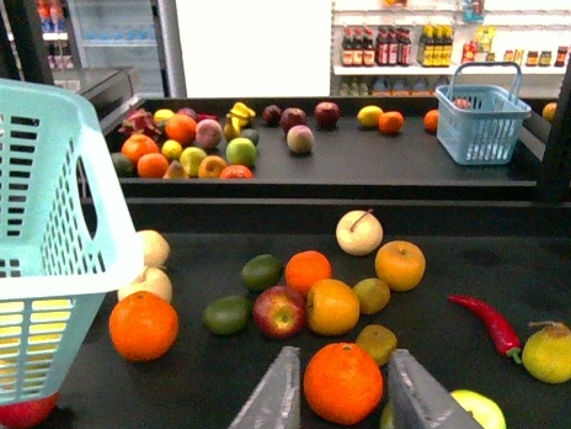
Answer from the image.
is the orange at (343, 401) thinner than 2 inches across No
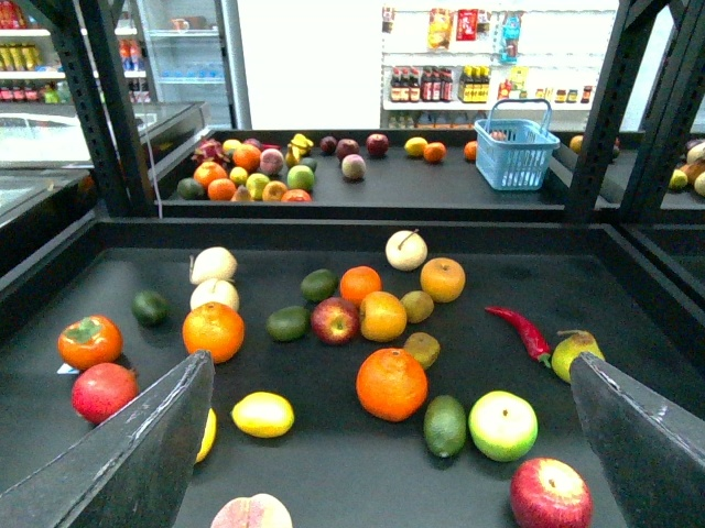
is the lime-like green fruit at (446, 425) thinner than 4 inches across Yes
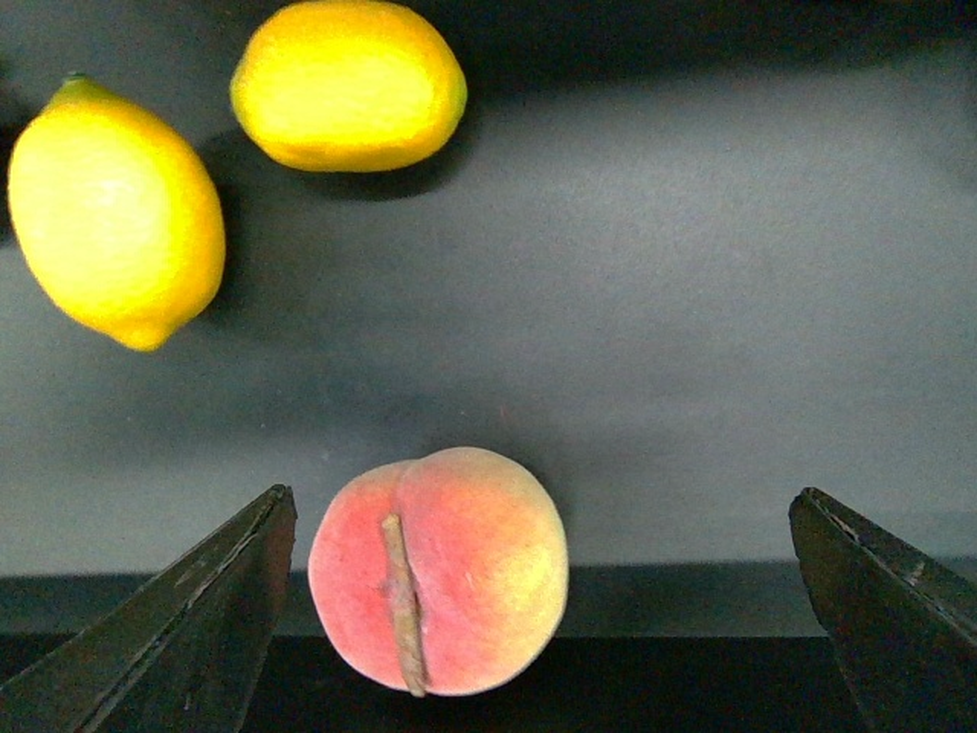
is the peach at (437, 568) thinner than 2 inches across No
